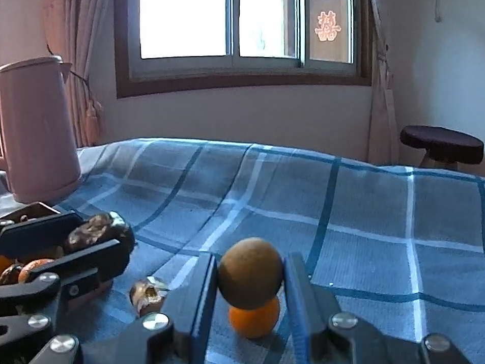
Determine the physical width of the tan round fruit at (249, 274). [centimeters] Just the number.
2.7
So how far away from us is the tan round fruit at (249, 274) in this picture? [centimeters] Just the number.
11.1
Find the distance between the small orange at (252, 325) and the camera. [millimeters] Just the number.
193
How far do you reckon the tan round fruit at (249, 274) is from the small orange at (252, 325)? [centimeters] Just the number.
10.2
